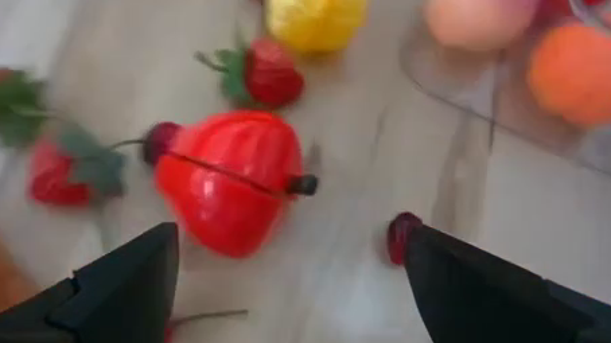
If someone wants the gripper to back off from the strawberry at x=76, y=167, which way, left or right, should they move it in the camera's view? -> right
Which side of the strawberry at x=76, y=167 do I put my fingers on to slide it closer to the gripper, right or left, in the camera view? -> left
